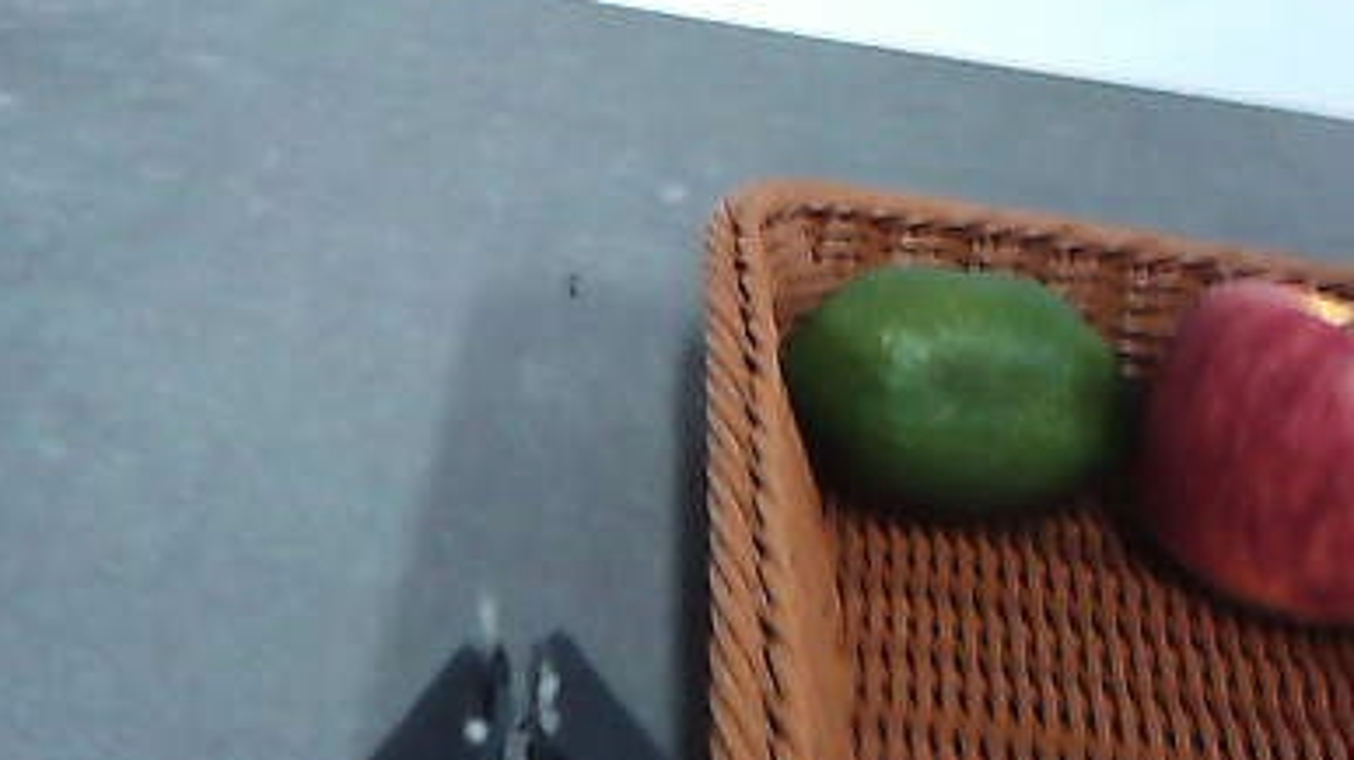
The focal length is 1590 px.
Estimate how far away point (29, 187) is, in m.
0.496
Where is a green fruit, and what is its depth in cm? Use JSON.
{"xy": [956, 394], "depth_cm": 35.3}
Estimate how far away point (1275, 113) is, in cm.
73.5
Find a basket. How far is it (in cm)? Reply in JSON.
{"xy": [918, 674], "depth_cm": 32.9}
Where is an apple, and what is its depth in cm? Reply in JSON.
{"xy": [1320, 439], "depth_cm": 32.9}
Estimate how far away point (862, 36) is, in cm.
74.0
